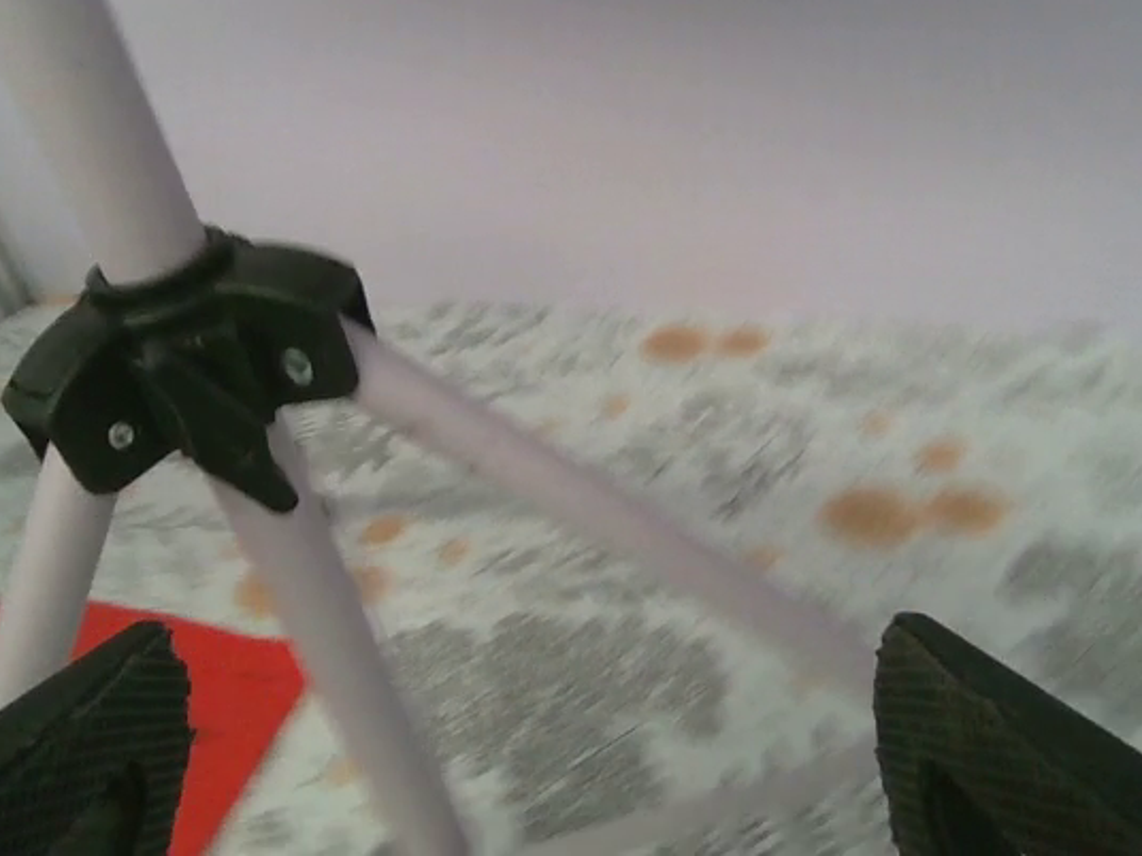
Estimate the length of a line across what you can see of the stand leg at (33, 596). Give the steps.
Actual span ≈ 1.3 cm
Edges: (4, 588), (81, 611)
Span in the image = √((81 - 4)² + (611 - 588)²) = 80 px
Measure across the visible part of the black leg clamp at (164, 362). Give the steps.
Actual span ≈ 4.8 cm
Edges: (43, 334), (321, 400)
Span in the image = √((321 - 43)² + (400 - 334)²) = 286 px
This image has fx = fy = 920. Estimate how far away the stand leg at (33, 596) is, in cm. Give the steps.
Depth = focal length × actual span / span in the image = 920 × 1.3 / 80 = 14.9 cm
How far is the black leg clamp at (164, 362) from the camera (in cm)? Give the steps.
Depth = focal length × actual span / span in the image = 920 × 4.8 / 286 = 15.4 cm
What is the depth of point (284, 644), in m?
0.414
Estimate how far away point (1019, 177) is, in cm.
45.4
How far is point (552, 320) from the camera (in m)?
0.616
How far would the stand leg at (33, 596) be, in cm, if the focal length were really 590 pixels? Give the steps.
Depth = focal length × actual span / span in the image = 590 × 1.3 / 80 = 9.6 cm
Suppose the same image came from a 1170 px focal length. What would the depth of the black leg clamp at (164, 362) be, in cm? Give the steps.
Depth = focal length × actual span / span in the image = 1170 × 4.8 / 286 = 19.6 cm
